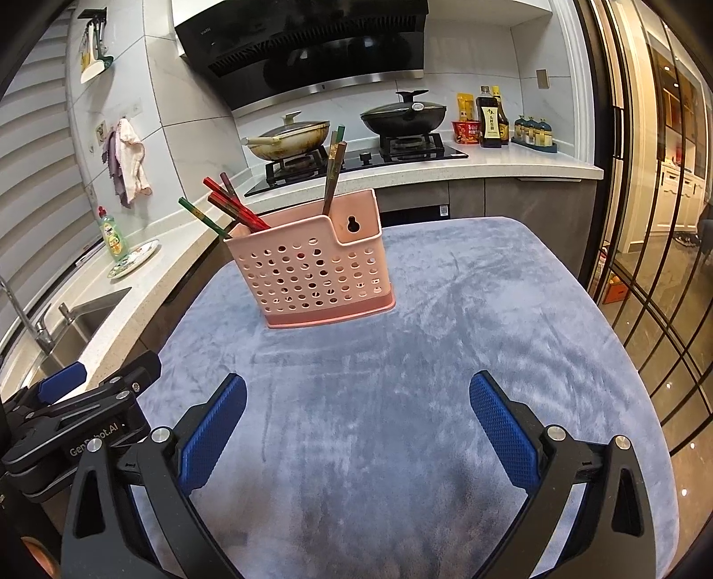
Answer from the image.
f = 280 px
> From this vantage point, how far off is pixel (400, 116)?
Close to 74.7 centimetres.
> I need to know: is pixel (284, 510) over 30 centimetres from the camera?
No.
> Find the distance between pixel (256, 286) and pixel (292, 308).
Looks like 5.4 centimetres.
